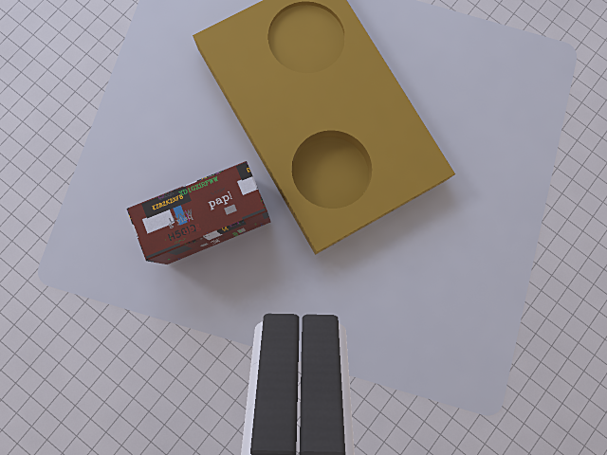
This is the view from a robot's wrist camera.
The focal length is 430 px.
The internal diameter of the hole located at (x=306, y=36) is 1.9 inches.
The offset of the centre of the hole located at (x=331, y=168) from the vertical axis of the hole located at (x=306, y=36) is 3.4 inches.
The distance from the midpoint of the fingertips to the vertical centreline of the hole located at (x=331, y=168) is 3.4 inches.
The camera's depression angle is 82°.
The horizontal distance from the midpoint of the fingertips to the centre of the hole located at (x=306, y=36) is 6.7 inches.
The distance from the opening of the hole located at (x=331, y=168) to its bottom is 0.5 inches.
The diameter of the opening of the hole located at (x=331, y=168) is 1.9 inches.
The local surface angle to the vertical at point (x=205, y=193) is 90°.
